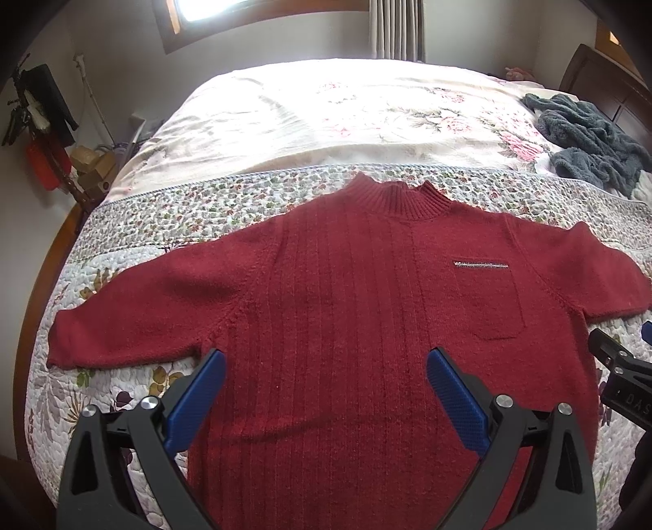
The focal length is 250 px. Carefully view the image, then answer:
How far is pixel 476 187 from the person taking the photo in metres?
0.36

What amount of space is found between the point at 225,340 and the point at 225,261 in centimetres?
10.9

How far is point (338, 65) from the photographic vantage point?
2.527 ft

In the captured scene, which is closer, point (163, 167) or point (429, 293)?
point (429, 293)

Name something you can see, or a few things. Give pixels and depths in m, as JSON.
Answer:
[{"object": "pale flowered sheet", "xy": [326, 110], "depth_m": 0.540}, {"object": "dark red knit sweater", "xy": [346, 310], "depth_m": 0.255}]

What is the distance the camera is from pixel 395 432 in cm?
18.3

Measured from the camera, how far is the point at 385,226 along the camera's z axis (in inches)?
12.35

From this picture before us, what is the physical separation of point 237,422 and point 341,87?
0.88 metres

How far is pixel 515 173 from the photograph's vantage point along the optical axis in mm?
357

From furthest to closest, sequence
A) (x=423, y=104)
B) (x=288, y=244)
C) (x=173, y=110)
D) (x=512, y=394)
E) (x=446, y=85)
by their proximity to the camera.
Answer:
(x=173, y=110) → (x=446, y=85) → (x=423, y=104) → (x=288, y=244) → (x=512, y=394)

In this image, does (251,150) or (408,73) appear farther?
(408,73)

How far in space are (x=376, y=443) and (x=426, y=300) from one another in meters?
0.15

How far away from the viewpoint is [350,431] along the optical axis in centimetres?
18.7

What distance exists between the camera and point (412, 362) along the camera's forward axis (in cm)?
21.8

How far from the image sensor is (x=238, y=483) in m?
0.16

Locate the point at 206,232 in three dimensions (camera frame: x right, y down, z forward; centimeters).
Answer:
(-18.4, -6.8, 34.7)

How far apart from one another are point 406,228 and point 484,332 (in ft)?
0.54

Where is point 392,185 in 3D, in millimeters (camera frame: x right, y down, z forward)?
(97, -134, 341)
